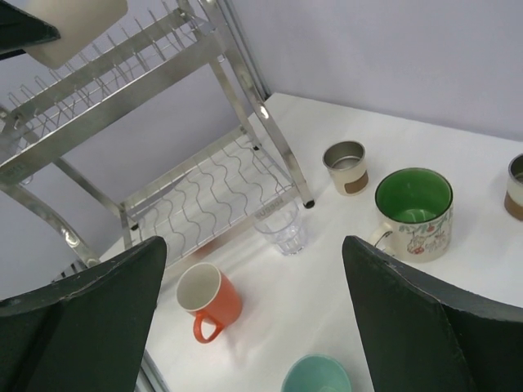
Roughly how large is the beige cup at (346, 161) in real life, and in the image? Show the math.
Actual size ≈ 10.2 cm
Edge pixels: (337, 143), (361, 190)
Size in pixels = sqrt((361 - 337)^2 + (190 - 143)^2) = 53 px
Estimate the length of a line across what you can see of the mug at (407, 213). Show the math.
Actual size ≈ 9.7 cm
Edge pixels: (378, 210), (452, 219)
Size in pixels = sqrt((452 - 378)^2 + (219 - 210)^2) = 75 px
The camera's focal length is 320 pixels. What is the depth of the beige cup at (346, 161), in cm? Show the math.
Depth = focal length * actual size / size in pixels = 320 * 10.2 / 53 = 61.6 cm
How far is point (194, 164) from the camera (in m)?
0.805
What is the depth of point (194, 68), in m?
0.427
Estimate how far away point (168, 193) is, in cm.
79.0
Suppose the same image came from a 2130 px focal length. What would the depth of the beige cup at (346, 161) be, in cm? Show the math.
Depth = focal length * actual size / size in pixels = 2130 * 10.2 / 53 = 409.9 cm
